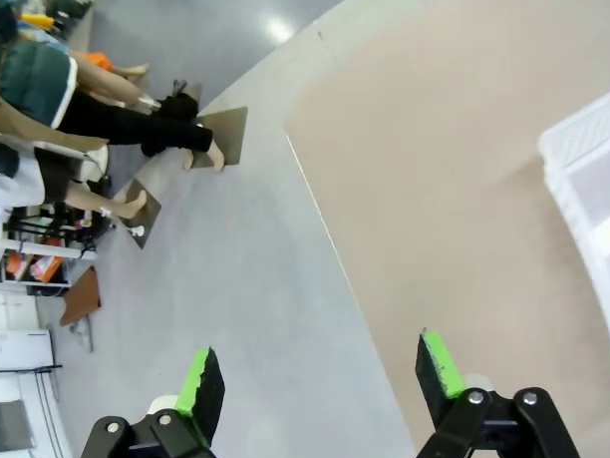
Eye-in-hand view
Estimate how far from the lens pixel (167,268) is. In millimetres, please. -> It's about 1648 mm away.
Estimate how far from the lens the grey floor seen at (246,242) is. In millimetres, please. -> It's about 1426 mm away.
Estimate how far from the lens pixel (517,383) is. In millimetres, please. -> It's about 228 mm away.
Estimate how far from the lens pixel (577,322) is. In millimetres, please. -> It's about 212 mm away.
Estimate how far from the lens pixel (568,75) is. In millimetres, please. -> It's about 229 mm away.
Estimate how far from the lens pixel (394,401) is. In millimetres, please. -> It's about 1043 mm away.
